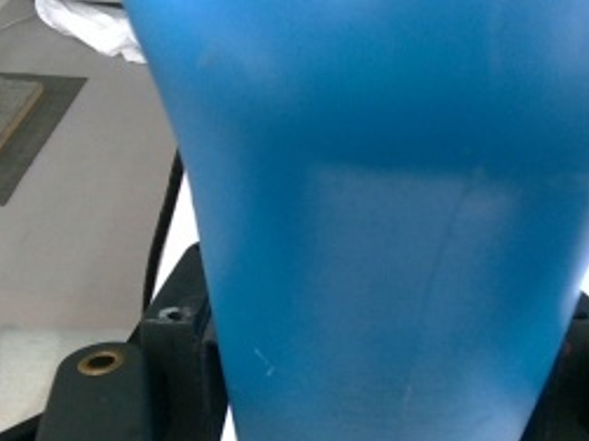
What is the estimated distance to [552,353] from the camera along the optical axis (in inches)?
2.59

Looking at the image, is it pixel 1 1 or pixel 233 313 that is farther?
pixel 1 1

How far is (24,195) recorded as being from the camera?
126.0 centimetres

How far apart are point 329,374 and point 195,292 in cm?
3.3

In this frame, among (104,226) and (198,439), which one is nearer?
(198,439)

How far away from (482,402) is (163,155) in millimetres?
1379

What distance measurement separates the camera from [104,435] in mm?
56

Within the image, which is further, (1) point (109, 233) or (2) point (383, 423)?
(1) point (109, 233)

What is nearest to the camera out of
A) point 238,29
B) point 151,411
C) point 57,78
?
point 238,29

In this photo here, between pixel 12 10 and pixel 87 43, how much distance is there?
1.350 feet

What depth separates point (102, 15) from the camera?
5.625ft

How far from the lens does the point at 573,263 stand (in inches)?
2.07

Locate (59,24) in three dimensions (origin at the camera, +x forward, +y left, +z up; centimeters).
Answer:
(175.0, 78.5, 65.5)

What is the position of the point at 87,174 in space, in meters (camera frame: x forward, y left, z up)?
(1.320, 0.526, 0.116)

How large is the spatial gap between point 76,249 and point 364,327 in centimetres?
120.1

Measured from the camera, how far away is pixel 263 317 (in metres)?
0.059

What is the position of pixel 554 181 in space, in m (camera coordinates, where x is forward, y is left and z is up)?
(0.043, -0.022, 0.003)

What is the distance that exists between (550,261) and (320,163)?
0.086ft

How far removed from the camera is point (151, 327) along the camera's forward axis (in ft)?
0.248

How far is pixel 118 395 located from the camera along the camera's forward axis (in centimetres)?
6.3

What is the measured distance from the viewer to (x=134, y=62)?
1712 mm

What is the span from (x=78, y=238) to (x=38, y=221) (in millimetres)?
118

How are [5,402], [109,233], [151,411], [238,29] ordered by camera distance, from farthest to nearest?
1. [109,233]
2. [5,402]
3. [151,411]
4. [238,29]
